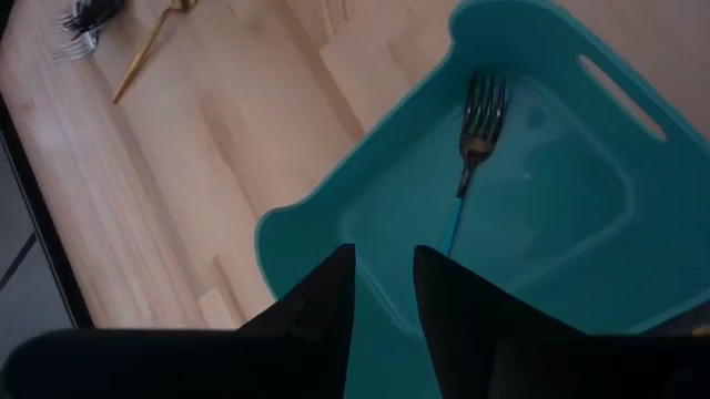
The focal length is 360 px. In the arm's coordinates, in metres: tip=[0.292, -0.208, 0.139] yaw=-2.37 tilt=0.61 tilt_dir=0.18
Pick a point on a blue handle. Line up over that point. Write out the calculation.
Blue handle: at (453, 222)
Going straight down, the gripper lands at: (484, 228)
Gap right in the picture ~ -0.020 m
Gap up in the picture ~ 0.004 m
Picture right, in the arm's axes = (cos(yaw), sin(yaw)) = (cos(-2.37), sin(-2.37)) = (-0.717, -0.697)
Picture up, in the arm's axes = (-sin(yaw), cos(yaw)) = (0.697, -0.717)
Move = gap right * picture right + gap up * picture up = -0.020 * (-0.717, -0.697) + 0.004 * (0.697, -0.717) = (0.017, 0.011) m
Goal = tip + move = (0.292, -0.208) + (0.017, 0.011) = (0.309, -0.197) m
Distance to move = sqrt(0.017**2 + 0.011**2) = 0.02025 m
Lined up to begin with (within 0.02 m)? 0.02025 >= 0.02, so no
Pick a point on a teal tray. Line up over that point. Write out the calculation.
Teal tray: at (577, 78)
Going straight down, the gripper lands at: (484, 228)
Gap right in the picture ~ 0.051 m
Gap up in the picture ~ 0.078 m
Picture right, in the arm's axes = (cos(yaw), sin(yaw)) = (cos(-2.37), sin(-2.37)) = (-0.717, -0.697)
Picture up, in the arm's axes = (-sin(yaw), cos(yaw)) = (0.697, -0.717)
Move = gap right * picture right + gap up * picture up = 0.051 * (-0.717, -0.697) + 0.078 * (0.697, -0.717) = (0.018, -0.091) m
Goal = tip + move = (0.292, -0.208) + (0.018, -0.091) = (0.310, -0.299) m
Distance to move = sqrt(0.018**2 + (-0.091)**2) = 0.093 m
Lined up to begin with (within 0.02 m)? 0.093 >= 0.02, so no
